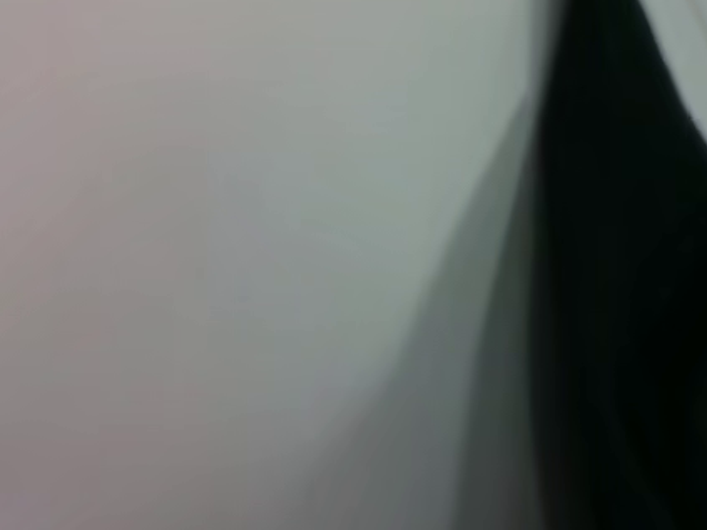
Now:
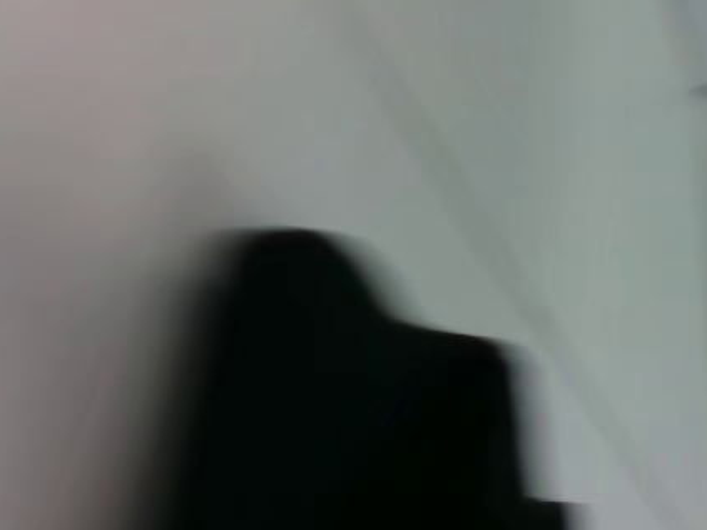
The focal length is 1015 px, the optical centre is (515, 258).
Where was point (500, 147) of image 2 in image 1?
out of view
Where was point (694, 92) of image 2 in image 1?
out of view
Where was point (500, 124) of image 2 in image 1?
out of view
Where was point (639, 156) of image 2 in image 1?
out of view
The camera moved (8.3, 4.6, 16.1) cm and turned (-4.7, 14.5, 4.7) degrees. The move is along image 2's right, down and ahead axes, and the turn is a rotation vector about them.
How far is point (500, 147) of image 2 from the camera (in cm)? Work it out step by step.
Match in image 1: out of view, so can't triangulate
Estimated depth: about 45.2 cm
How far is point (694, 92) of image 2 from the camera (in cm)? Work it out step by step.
Match in image 1: out of view, so can't triangulate
Estimated depth: about 110.5 cm
